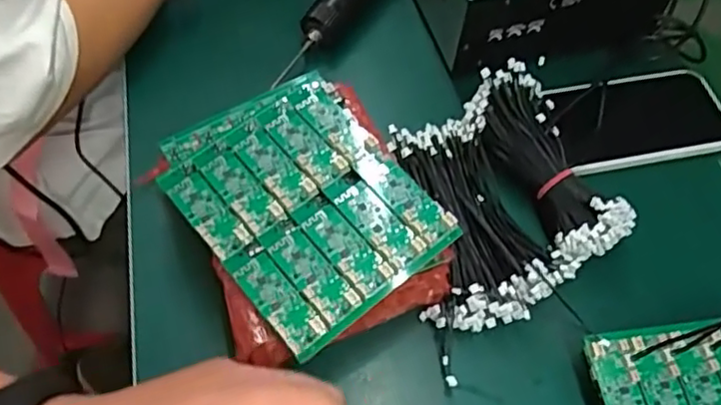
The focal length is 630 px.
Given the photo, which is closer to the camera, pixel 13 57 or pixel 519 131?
pixel 13 57

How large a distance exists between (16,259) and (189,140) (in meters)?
0.468

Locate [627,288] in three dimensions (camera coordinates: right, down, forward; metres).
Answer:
(0.181, 0.058, 0.429)

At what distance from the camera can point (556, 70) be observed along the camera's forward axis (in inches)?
20.46

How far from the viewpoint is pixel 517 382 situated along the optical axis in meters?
0.390

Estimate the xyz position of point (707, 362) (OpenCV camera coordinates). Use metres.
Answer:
(0.201, 0.093, 0.368)

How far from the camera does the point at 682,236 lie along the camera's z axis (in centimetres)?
45.0

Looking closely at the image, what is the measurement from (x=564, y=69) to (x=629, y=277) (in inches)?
7.22

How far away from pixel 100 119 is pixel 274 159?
29.5 centimetres

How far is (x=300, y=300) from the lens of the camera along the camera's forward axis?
13.79 inches

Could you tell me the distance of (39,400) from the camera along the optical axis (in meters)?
0.287

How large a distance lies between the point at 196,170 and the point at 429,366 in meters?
0.188

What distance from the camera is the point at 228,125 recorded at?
0.415 meters

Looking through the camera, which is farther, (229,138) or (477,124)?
(477,124)

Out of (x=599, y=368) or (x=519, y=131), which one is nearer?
(x=599, y=368)

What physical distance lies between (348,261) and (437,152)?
12.0cm

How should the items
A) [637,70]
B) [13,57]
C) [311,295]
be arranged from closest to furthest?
[311,295]
[13,57]
[637,70]

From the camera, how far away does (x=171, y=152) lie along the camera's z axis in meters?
0.409

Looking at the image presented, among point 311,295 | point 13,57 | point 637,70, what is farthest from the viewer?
point 637,70

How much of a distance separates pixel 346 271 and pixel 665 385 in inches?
7.62

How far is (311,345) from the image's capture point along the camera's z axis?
340 mm

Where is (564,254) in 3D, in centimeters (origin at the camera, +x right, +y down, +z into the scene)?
(13.2, 3.4, 41.1)

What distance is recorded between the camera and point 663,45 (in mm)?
517
